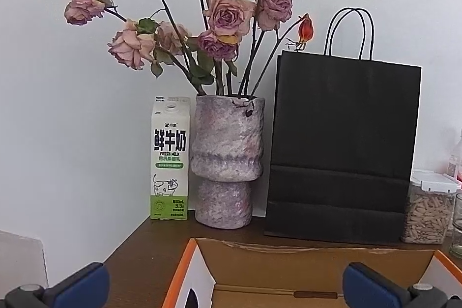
Is the milk carton located at [170, 140] narrow enough for gripper fingers that max out at 0.1 meters? Format: JSON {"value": true}
To head to the white lid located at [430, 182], should the black paper bag located at [345, 117] move down or up in the image? Format: JSON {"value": "down"}
From the camera's view, to reach the milk carton located at [170, 140], which way must the white lid travel horizontally? Format: JSON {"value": "left"}
Please say whether the black paper bag located at [345, 117] appears left or right of the white lid in the photo. Format: JSON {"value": "left"}
